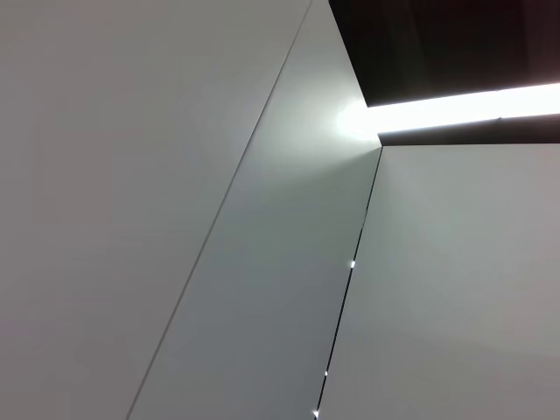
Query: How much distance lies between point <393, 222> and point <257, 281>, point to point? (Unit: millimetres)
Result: 461mm
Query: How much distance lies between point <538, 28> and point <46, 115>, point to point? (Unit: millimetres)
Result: 2371mm
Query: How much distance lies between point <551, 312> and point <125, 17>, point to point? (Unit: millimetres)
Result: 739mm
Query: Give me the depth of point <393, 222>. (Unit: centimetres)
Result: 109.1cm
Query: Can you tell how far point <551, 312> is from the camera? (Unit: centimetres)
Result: 83.4cm
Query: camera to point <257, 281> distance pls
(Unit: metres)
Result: 0.722m
